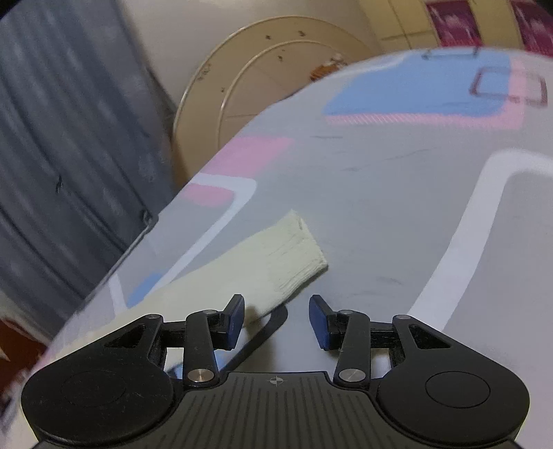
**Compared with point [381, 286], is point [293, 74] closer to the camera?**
Nope

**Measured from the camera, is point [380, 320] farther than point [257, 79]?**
Nope

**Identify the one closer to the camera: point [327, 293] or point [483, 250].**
Point [483, 250]

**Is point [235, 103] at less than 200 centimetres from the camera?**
Yep

